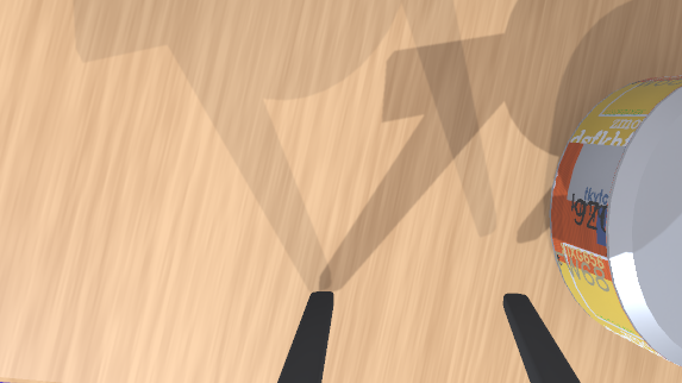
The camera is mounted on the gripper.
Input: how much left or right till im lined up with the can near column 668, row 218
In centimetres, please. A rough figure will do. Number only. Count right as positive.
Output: +6
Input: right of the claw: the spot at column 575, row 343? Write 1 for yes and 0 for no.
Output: 1
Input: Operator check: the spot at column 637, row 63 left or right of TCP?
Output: right
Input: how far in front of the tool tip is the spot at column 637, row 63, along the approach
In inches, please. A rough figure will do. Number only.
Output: 2
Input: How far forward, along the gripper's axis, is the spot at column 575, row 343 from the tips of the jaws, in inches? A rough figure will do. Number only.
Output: 1
